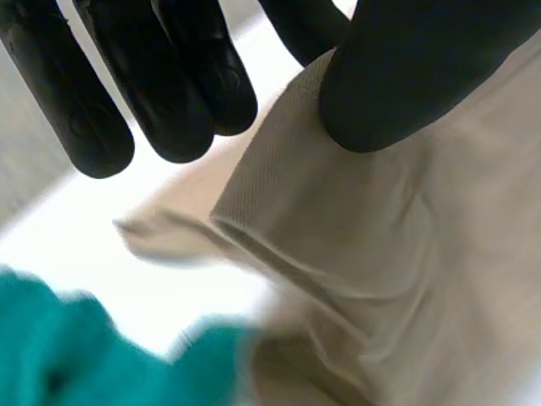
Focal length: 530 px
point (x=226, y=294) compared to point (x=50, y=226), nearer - point (x=226, y=294)
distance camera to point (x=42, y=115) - 27 in
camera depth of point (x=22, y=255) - 25 in
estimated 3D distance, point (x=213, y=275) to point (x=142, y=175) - 9 in
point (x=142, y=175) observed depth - 25 in
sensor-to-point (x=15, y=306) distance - 18 in
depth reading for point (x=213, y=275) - 19 in
